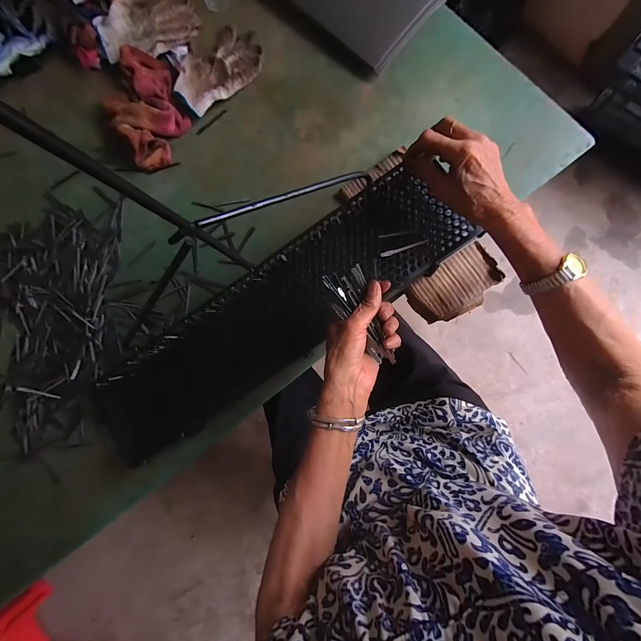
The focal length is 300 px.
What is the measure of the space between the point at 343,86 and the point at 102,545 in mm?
1579

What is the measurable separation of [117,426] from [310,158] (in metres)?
0.516

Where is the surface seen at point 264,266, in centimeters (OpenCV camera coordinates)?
(-8.1, -7.8, 43.0)

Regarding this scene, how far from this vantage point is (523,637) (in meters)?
0.158

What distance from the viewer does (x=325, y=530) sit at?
0.312 metres

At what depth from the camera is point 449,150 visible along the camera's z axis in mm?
325

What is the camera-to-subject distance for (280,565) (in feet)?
0.985

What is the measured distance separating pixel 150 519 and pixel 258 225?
1159 millimetres

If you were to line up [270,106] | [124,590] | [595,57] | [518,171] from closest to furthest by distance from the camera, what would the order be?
1. [518,171]
2. [270,106]
3. [595,57]
4. [124,590]

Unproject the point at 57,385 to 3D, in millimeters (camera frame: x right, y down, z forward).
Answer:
(-448, 111, 509)

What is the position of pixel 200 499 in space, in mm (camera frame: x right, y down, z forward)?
(-433, 644, 1075)

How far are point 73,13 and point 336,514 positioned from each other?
907 millimetres

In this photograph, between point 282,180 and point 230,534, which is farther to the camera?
point 230,534

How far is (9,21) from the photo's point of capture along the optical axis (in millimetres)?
575

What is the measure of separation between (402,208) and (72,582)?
166.8cm

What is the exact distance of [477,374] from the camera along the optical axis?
3.296 ft

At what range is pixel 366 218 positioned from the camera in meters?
0.421

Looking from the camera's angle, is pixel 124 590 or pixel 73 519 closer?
pixel 73 519

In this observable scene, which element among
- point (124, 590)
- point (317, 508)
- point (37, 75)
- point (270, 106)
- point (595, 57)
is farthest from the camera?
point (124, 590)

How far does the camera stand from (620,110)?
854 mm

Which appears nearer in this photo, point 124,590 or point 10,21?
point 10,21

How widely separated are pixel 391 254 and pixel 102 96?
0.609 meters

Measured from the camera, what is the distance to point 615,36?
87.8cm
